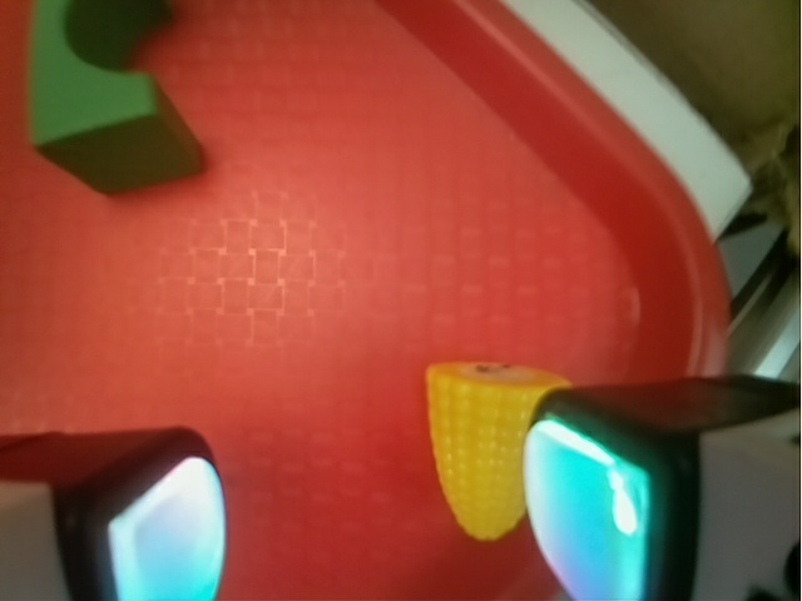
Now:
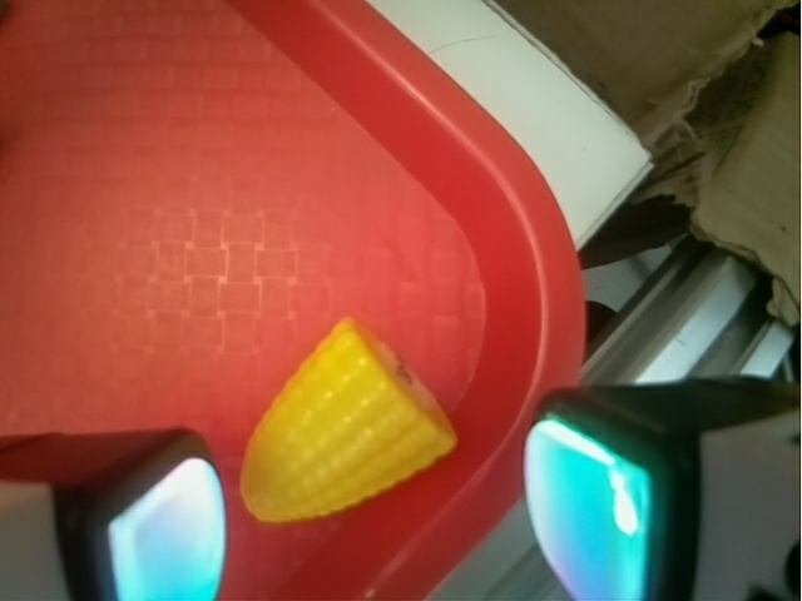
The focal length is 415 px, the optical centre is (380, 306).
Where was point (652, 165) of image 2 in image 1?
[751, 189]
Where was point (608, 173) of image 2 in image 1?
[721, 195]
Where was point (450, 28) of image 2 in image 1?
[588, 60]
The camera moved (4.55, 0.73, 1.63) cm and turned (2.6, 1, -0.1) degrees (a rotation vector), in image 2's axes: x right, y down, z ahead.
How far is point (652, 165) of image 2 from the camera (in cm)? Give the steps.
Match in image 1: (751, 189)
Lens distortion: too large to triangulate
Estimated depth ≈ 11.7 cm
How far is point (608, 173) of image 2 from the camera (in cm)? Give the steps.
Match in image 1: (721, 195)
Lens distortion: too large to triangulate
Estimated depth ≈ 11.5 cm
